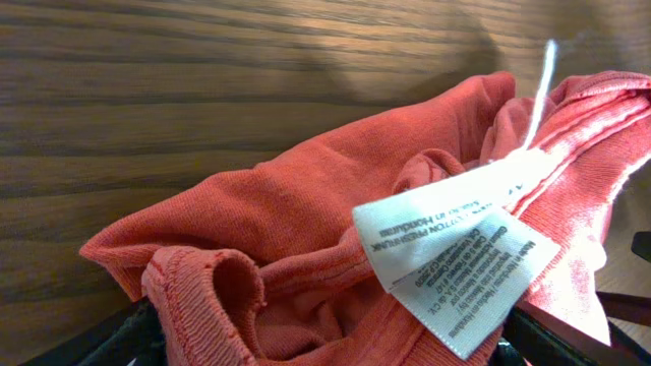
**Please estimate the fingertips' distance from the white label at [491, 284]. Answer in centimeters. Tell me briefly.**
The distance separating the white label at [491, 284] from the fingertips is 4.4 centimeters.

